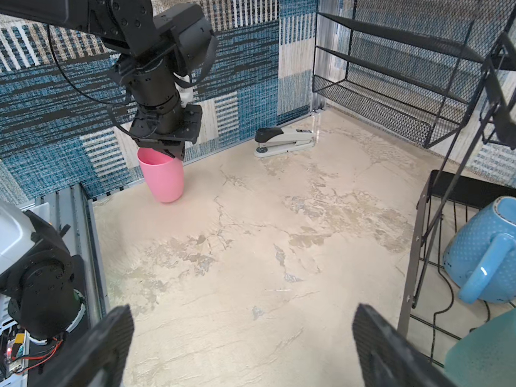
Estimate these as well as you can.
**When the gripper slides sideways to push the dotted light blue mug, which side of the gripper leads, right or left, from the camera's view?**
right

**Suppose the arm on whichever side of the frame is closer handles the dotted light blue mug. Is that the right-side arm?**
yes

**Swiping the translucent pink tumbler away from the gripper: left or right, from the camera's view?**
left

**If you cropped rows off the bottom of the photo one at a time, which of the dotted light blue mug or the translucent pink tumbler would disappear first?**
the dotted light blue mug

